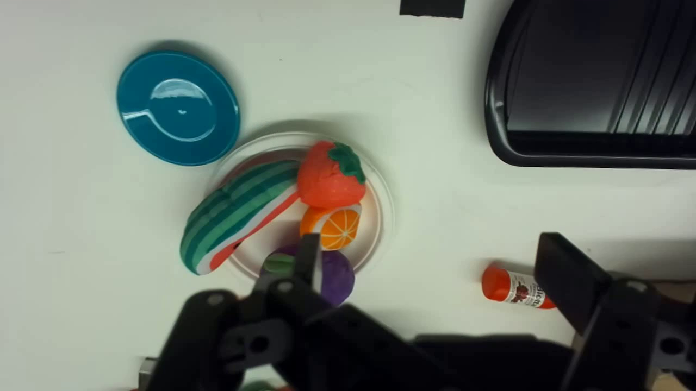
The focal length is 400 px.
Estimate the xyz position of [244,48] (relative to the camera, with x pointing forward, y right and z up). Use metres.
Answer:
(0.321, -0.085, 0.120)

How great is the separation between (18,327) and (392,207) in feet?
1.441

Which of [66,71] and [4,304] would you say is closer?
[66,71]

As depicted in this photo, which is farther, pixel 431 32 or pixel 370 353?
pixel 431 32

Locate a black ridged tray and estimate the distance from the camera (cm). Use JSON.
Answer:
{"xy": [587, 98], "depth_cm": 34.2}

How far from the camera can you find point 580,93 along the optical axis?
0.339 m

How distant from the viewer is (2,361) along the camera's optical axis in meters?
0.472

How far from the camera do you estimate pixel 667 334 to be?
4.42 inches

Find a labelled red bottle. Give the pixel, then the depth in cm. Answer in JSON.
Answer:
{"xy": [519, 287], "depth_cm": 39.8}

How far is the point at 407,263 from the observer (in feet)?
1.406

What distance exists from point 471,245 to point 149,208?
0.325 meters

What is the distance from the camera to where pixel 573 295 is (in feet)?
0.438

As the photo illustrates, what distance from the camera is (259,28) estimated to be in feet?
1.032

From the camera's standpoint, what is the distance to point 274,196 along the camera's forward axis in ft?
1.063

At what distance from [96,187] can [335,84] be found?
0.795 feet

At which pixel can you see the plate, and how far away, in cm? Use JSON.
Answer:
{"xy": [375, 218], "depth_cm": 38.5}

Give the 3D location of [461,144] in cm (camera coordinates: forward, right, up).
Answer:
(36.7, 10.3, 4.9)

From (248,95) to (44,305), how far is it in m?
0.334

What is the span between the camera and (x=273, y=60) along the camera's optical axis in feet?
1.071
